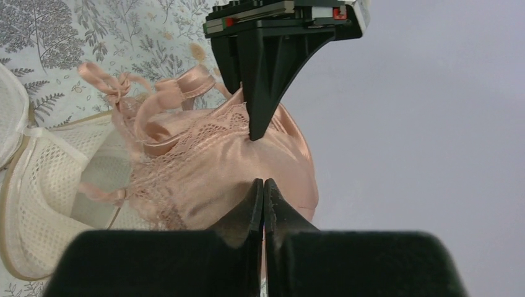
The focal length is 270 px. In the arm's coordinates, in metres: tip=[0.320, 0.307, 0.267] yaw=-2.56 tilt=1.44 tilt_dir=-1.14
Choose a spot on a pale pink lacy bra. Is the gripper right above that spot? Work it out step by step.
Pale pink lacy bra: at (197, 159)
Where the gripper would land: (233, 194)
Offset right in the picture ≈ -0.022 m
Offset up in the picture ≈ 0.019 m
Picture right, in the arm's axes = (cos(yaw), sin(yaw)) = (cos(-2.56), sin(-2.56)) = (-0.836, -0.549)
Picture up, in the arm's axes = (-sin(yaw), cos(yaw)) = (0.549, -0.836)
Move = offset right · picture right + offset up · picture up = -0.022 · (-0.836, -0.549) + 0.019 · (0.549, -0.836) = (0.029, -0.004) m
New position = tip + move = (0.320, 0.307) + (0.029, -0.004) = (0.349, 0.303) m
Length of the move = √(0.029² + (-0.004)²) = 0.029 m
Lined up (within 0.02 m)? 0.029 ≥ 0.02, so no
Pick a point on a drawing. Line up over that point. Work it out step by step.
Drawing: at (35, 20)
Where the gripper would land: (233, 194)
Offset right in the picture ≈ -0.137 m
Offset up in the picture ≈ 0.245 m
Picture right, in the arm's axes = (cos(yaw), sin(yaw)) = (cos(-2.56), sin(-2.56)) = (-0.836, -0.549)
Picture up, in the arm's axes = (-sin(yaw), cos(yaw)) = (0.549, -0.836)
Move = offset right · picture right + offset up · picture up = -0.137 · (-0.836, -0.549) + 0.245 · (0.549, -0.836) = (0.249, -0.130) m
New position = tip + move = (0.320, 0.307) + (0.249, -0.130) = (0.569, 0.177) m
Length of the move = √(0.249² + (-0.130)²) = 0.281 m
Lined up before the move (within 0.02 m)? 0.281 ≥ 0.02, so no
